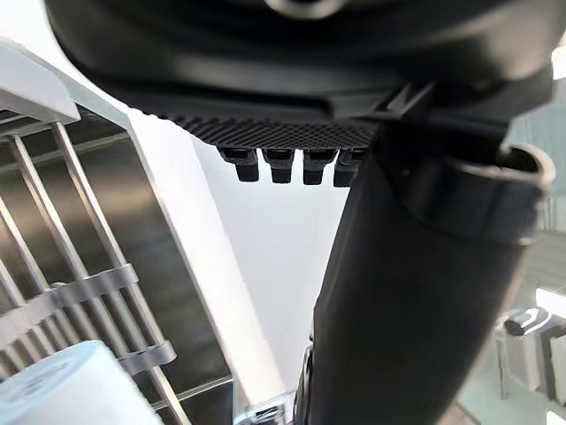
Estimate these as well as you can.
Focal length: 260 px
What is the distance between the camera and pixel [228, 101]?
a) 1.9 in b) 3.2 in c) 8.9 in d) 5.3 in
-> a
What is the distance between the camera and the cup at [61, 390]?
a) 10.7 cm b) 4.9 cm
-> a
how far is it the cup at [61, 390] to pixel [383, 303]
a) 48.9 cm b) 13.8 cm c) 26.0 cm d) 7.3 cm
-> b
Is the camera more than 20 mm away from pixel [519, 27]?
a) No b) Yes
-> b
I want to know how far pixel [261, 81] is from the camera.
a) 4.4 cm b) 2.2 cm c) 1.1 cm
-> a
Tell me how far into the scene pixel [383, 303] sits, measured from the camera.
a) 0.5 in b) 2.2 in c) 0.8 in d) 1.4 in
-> b
